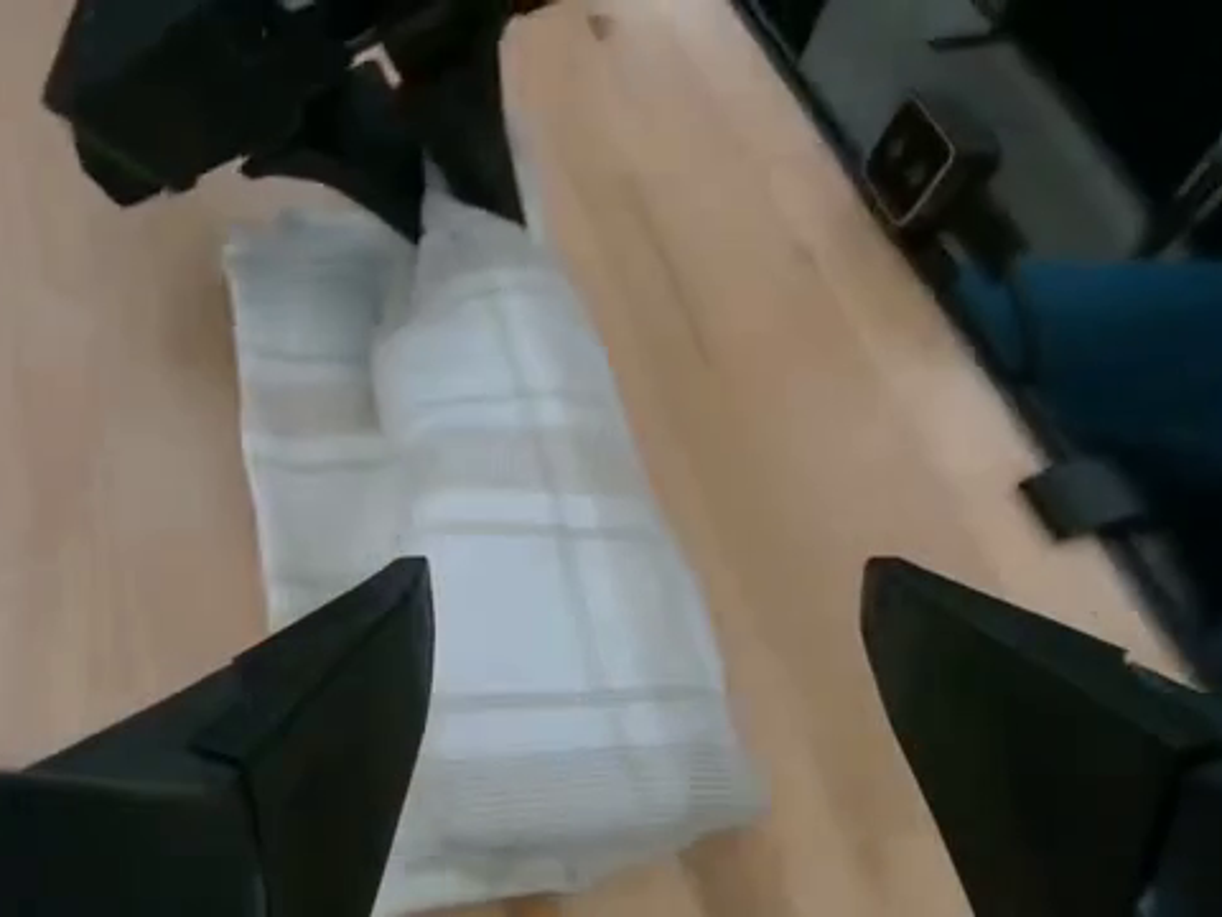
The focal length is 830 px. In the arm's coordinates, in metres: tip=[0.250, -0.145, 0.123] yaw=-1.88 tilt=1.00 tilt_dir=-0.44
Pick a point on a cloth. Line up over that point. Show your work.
Cloth: pixel (469, 469)
Where the gripper would land: (554, 779)
Error right in the image ≈ -0.023 m
Error up in the image ≈ 0.076 m
Image right, in the arm's axes = (cos(yaw), sin(yaw)) = (cos(-1.88), sin(-1.88)) = (-0.304, -0.953)
Image up, in the arm's axes = (-sin(yaw), cos(yaw)) = (0.953, -0.304)
Move = error right · image right + error up · image up = -0.023 · (-0.304, -0.953) + 0.076 · (0.953, -0.304) = (0.079, -0.001) m
New position = tip + move = (0.250, -0.145) + (0.079, -0.001) = (0.329, -0.146) m
Length of the move = √(0.079² + (-0.001)²) = 0.079 m
Lined up before moving (within 0.02 m)? 0.079 ≥ 0.02, so no
